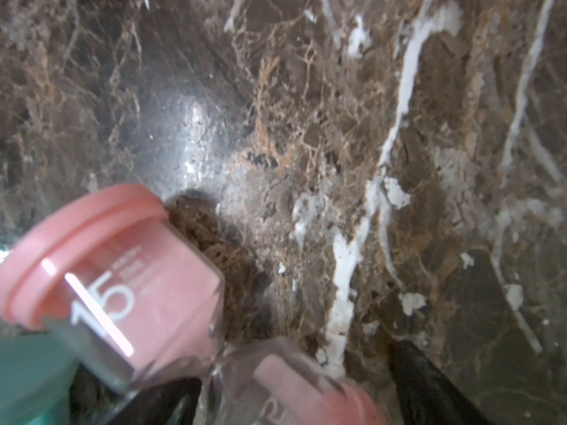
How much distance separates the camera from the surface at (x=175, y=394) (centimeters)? 7.8 centimeters
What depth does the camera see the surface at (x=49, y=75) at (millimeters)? 97 millimeters
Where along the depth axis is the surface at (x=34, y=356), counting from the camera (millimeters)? 91 millimeters
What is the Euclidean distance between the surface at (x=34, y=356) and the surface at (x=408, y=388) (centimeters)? 12.8 centimeters
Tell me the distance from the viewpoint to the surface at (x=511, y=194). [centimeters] 8.9 centimeters
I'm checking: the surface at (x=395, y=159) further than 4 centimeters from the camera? yep
